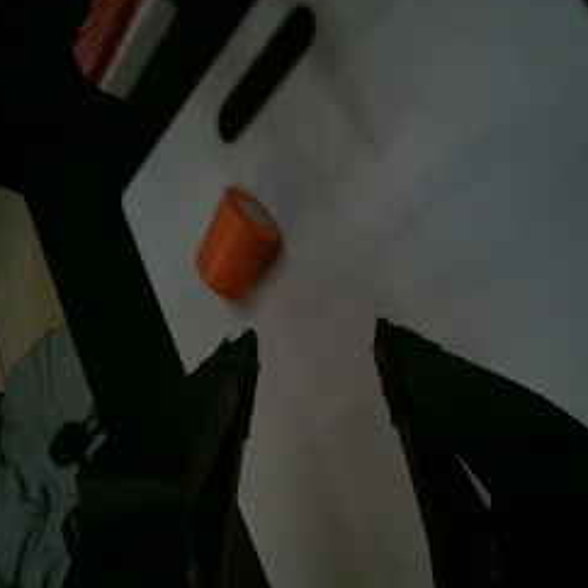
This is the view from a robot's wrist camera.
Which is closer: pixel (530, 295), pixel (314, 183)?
Pixel (530, 295) is closer to the camera.
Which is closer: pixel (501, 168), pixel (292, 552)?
Pixel (501, 168) is closer to the camera.
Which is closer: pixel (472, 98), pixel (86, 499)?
Pixel (86, 499) is closer to the camera.
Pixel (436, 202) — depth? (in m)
It's roughly 0.210 m from the lens.
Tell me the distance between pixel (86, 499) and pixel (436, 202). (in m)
roughly 0.194 m
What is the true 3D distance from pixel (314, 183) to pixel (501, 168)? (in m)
The distance is about 0.105 m.
